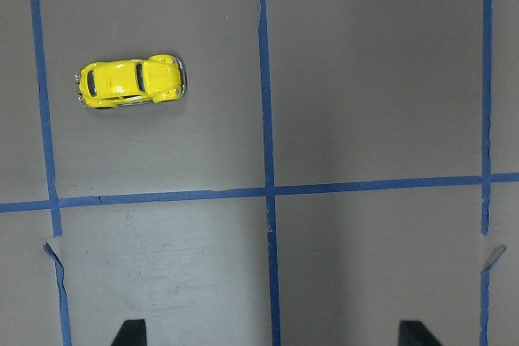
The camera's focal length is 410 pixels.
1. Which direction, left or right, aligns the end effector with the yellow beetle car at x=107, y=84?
It's left for the yellow beetle car at x=107, y=84.
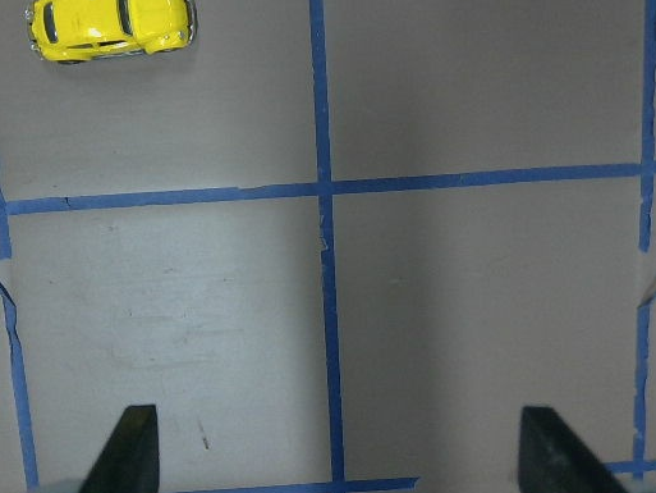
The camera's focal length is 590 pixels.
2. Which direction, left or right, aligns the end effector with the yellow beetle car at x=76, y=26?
It's left for the yellow beetle car at x=76, y=26.
